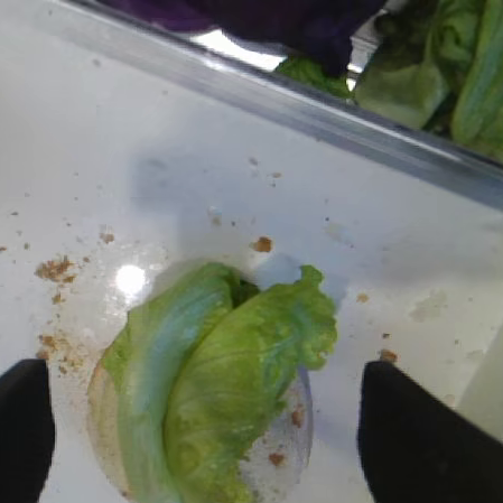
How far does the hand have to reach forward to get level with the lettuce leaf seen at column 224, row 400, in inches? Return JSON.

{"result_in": 2}

